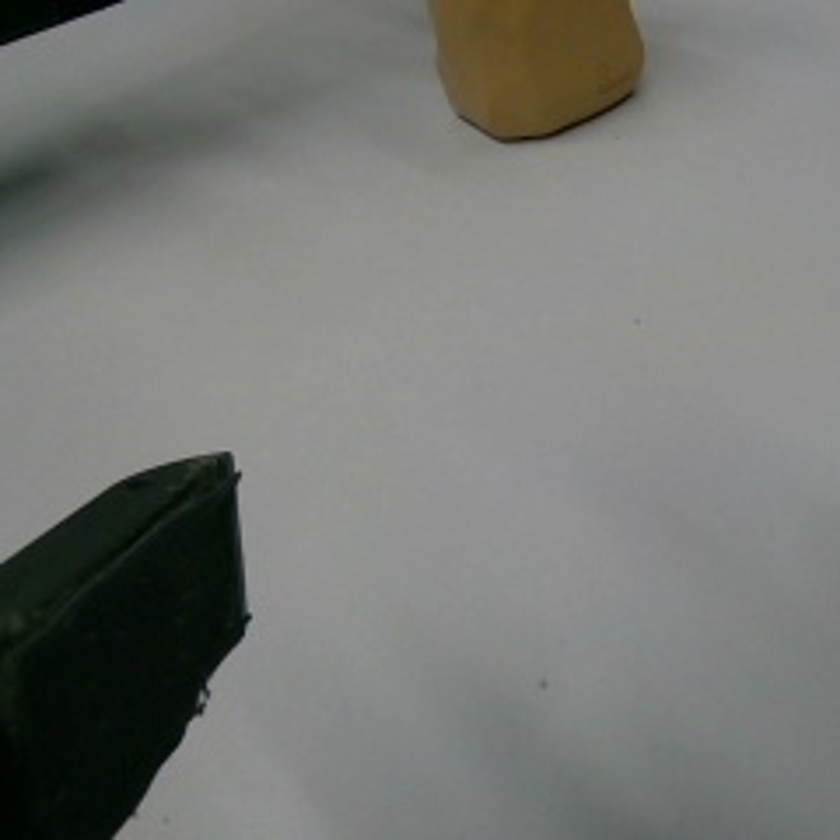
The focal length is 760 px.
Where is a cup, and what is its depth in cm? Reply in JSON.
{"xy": [537, 64], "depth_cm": 28.5}
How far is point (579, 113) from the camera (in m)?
0.30
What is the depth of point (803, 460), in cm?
17.8
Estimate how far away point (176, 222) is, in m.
0.31
